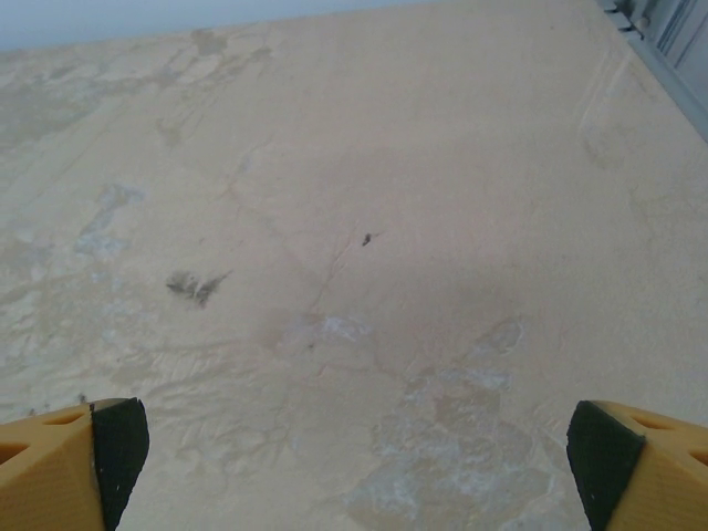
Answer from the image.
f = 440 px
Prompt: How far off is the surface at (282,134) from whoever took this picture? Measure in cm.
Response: Approximately 30.1 centimetres

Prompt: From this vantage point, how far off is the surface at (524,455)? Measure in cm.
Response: Approximately 18.2 centimetres

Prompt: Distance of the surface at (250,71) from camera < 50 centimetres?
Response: Yes

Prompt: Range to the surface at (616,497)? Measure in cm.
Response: Approximately 7.8 centimetres

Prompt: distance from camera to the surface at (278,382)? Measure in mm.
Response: Approximately 205 millimetres

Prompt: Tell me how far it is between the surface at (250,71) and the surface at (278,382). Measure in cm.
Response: Approximately 25.4 centimetres

